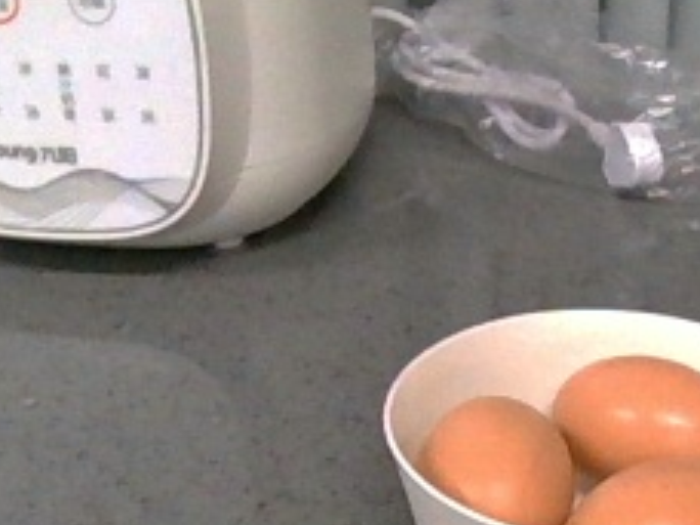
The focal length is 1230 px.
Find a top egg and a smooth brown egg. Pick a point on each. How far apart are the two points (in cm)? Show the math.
Top egg: pixel (627, 412), depth ≈ 33.9 cm
Smooth brown egg: pixel (495, 452), depth ≈ 31.3 cm
Gap across the image ≈ 3.8 cm
Depth gap = 33.9 − 31.3 = 2.6 cm
Straight-line distance = √(gap across the image² + depth gap²) = √(3.8² + 2.6²) = 4.6 cm
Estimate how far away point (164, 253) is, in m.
0.523
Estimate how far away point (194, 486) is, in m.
0.372
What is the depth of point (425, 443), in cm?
32.7
